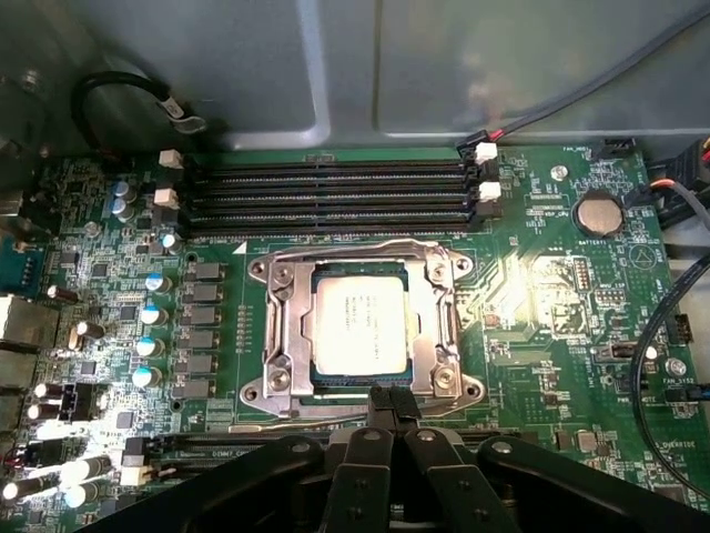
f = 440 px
In a pixel editor, which arrow, right or left, would you hold to drag a marker placed on the cpu over to the round coin battery seen at 599,214? right
Exchanging the round coin battery seen at 599,214 with the cpu, does the cpu travel toward the image's left or right side? right
If only the right half of the picture were blacked out, would the green motherboard seen at 544,334 be mostly blacked out too? yes
Plotting raw top-origin pixel (x, y) centers on a standard y-up chart, which point sits nearer the chart's top, the cpu or the round coin battery seen at 599,214? the cpu
